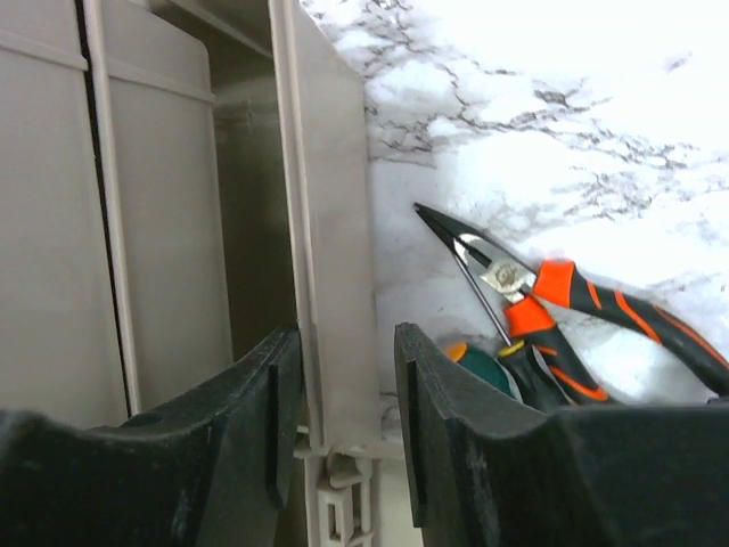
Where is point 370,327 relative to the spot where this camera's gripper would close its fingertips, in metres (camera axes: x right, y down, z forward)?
(0.008, 0.005, 0.067)

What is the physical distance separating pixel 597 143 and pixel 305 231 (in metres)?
0.147

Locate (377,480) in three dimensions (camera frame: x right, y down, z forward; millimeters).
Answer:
(4, 74, 162)

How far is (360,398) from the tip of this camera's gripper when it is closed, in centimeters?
5.1

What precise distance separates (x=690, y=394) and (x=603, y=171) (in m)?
0.111

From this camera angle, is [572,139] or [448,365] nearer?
[448,365]

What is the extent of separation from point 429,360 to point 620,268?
0.147m

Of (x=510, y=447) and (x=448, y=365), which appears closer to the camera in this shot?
(x=510, y=447)

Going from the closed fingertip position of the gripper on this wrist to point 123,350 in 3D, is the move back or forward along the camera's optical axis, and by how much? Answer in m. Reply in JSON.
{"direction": "back", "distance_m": 0.024}

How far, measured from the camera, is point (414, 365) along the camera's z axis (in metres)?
0.105

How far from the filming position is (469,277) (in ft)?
0.751

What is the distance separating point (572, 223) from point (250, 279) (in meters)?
0.176

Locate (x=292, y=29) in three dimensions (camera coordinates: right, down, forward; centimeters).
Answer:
(-2.2, -7.3, 13.1)

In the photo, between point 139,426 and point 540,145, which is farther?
point 540,145

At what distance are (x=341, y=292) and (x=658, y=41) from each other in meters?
0.171

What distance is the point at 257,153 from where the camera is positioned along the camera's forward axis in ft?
0.815

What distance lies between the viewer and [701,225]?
7.61 inches

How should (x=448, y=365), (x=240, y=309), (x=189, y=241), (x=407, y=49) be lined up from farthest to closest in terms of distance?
(x=240, y=309) → (x=407, y=49) → (x=189, y=241) → (x=448, y=365)

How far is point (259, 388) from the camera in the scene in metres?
0.092

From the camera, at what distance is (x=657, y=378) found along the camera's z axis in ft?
0.685

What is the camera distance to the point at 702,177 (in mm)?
190

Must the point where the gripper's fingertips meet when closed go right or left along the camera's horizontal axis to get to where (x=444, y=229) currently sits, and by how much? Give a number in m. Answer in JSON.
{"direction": "right", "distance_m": 0.044}

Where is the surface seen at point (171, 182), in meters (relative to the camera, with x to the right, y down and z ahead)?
(-0.064, -0.030, 0.145)

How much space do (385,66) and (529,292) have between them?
13.4cm

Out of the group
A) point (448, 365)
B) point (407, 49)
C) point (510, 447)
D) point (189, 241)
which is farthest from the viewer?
point (407, 49)

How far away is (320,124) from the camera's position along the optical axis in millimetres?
152

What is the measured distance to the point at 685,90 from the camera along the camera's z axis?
0.613ft
